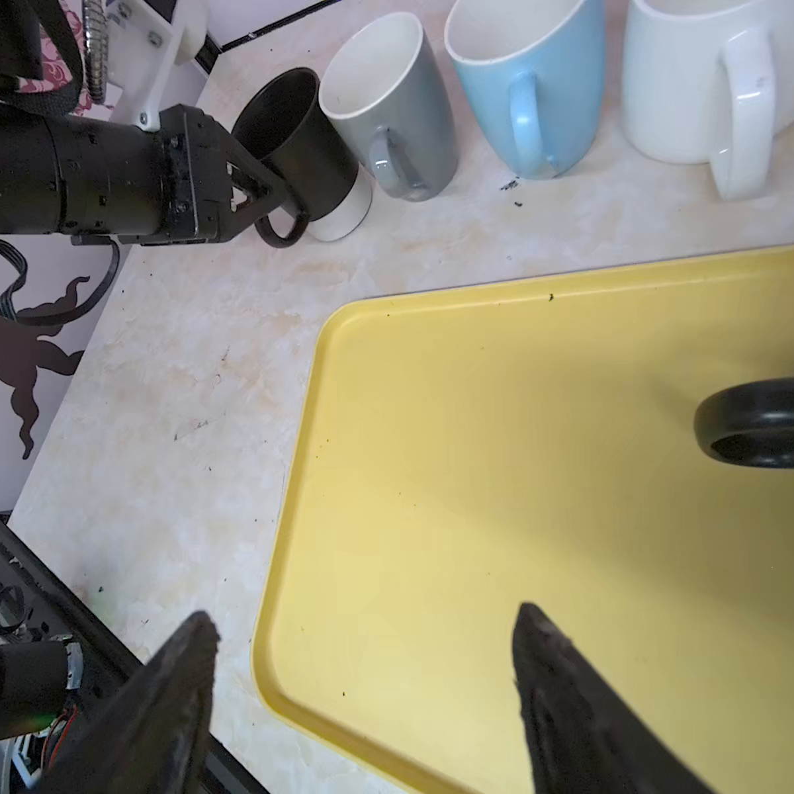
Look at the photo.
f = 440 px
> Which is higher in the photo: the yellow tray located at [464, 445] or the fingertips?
In the photo, the yellow tray located at [464, 445] appears higher than the fingertips.
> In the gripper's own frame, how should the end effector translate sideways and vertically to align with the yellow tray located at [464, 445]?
The gripper should go 6.3 centimetres to the right and 7.2 centimetres down.
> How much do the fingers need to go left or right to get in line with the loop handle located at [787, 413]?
Probably 13.7 centimetres to the right.
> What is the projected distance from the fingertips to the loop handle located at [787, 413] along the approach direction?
The loop handle located at [787, 413]: 6.3 centimetres.
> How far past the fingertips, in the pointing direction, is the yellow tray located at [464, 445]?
I'd say 17.5 centimetres.
